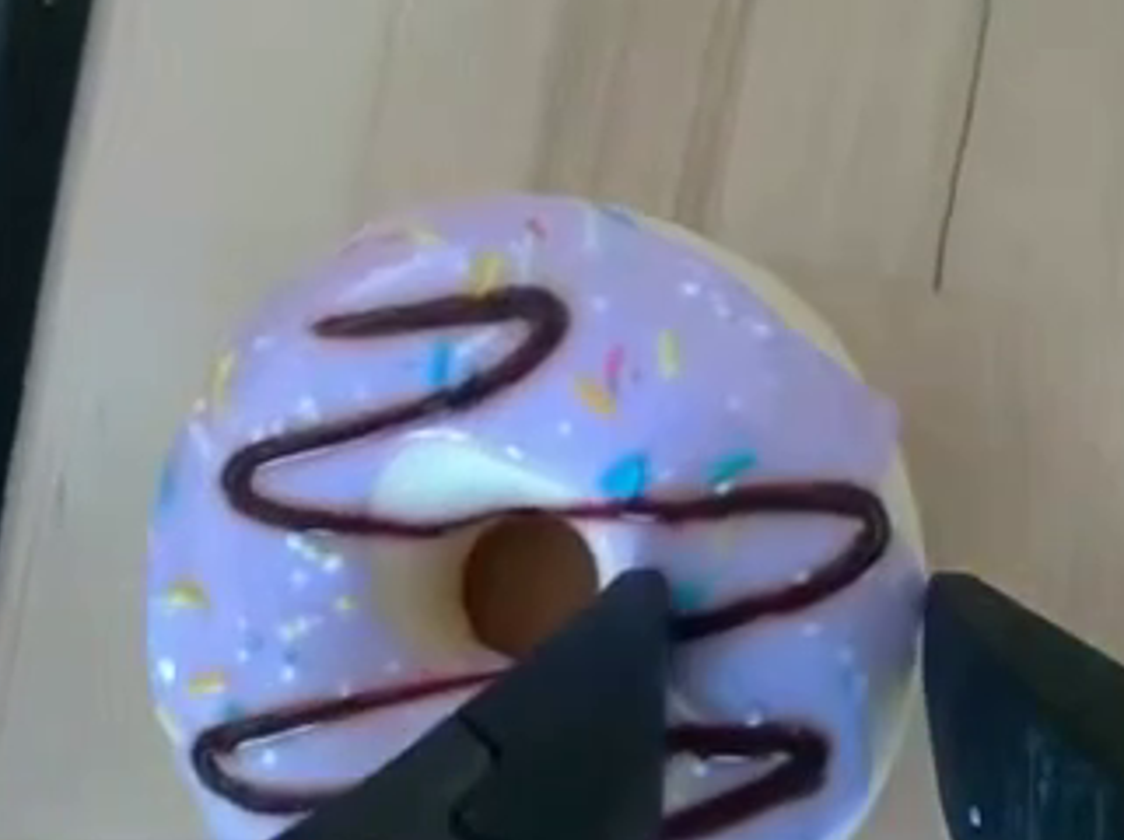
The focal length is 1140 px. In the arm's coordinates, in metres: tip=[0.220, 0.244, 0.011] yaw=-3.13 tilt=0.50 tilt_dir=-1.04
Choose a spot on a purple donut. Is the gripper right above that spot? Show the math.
Purple donut: at (526, 558)
Spot straight below the gripper: (811, 644)
Offset right in the image ≈ -0.031 m
Offset up in the image ≈ 0.008 m
Image right, in the arm's axes = (cos(yaw), sin(yaw)) = (cos(-3.13), sin(-3.13)) = (-1.000, -0.012)
Image up, in the arm's axes = (-sin(yaw), cos(yaw)) = (0.012, -1.000)
Move = offset right * image right + offset up * image up = -0.031 * (-1.000, -0.012) + 0.008 * (0.012, -1.000) = (0.031, -0.008) m
Goal = tip + move = (0.220, 0.244) + (0.031, -0.008) = (0.251, 0.236) m
Distance to move = sqrt(0.031^2 + (-0.008)^2) = 0.032 m
Lined up (within 0.02 m)? 0.032 >= 0.02, so no
